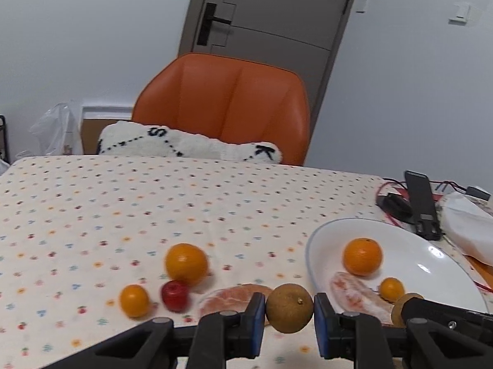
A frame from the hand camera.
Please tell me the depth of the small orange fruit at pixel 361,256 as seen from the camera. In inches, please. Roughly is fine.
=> Around 12 inches.
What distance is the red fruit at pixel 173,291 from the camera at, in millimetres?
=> It's about 221 millimetres away.
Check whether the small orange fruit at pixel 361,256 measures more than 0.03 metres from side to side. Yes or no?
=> Yes.
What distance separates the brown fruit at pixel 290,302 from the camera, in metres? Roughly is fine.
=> I'd estimate 0.15 metres.
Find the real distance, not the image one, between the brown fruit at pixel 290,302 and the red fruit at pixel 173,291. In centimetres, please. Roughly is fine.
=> Approximately 12 centimetres.
